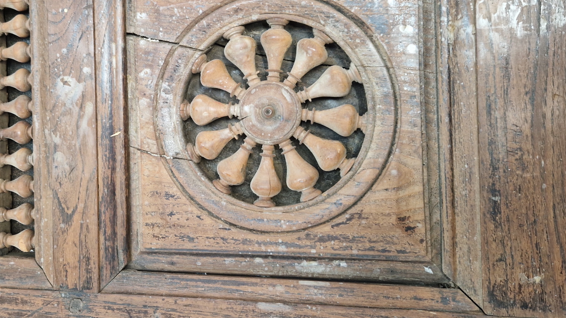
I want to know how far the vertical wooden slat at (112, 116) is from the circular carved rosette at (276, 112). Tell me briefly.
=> approx 152 millimeters
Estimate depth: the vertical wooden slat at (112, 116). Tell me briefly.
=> About 667 millimeters from the camera.
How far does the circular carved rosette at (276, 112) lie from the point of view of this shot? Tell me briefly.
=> Estimated at 639 millimeters.
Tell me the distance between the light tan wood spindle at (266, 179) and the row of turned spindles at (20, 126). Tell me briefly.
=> They're about 245 millimeters apart.
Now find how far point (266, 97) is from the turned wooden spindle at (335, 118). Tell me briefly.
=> About 63 millimeters apart.
